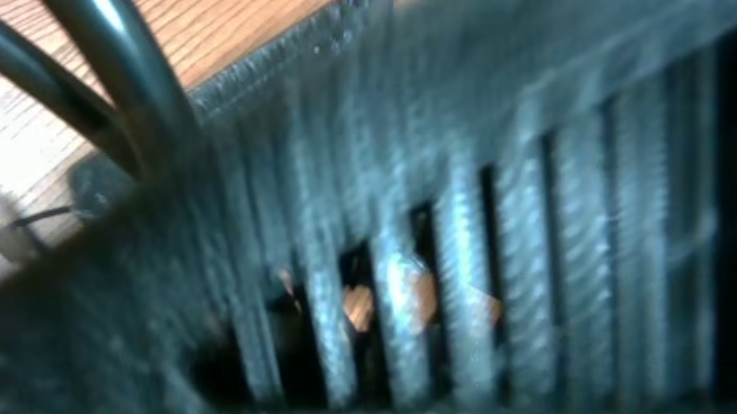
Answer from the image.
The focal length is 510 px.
Checking the point at (x=72, y=53) against the point at (x=205, y=52), the farther from the camera turns out to be the point at (x=205, y=52).
The point at (x=213, y=24) and the point at (x=2, y=119) differ in depth, and the closer of them is the point at (x=2, y=119).
The scene depth at the point at (x=181, y=16) is 435 millimeters.
As far as I can tell, the point at (x=0, y=177) is 323 millimeters from the camera.
The distance between the lens and the point at (x=38, y=166) is 339 millimeters.
